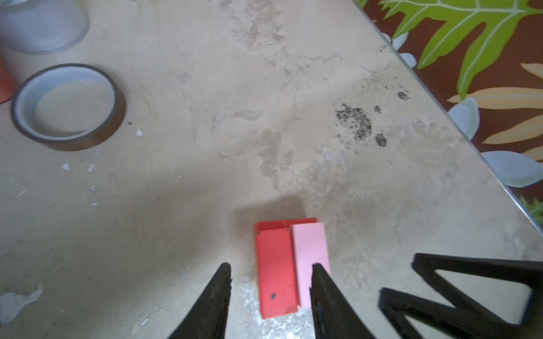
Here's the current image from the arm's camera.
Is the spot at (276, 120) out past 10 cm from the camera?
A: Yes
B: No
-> A: Yes
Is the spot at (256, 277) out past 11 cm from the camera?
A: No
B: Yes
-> B: Yes
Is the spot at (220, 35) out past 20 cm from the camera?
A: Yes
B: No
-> A: Yes
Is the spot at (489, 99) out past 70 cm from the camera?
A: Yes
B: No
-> B: No
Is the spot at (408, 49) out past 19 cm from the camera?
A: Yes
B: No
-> A: Yes
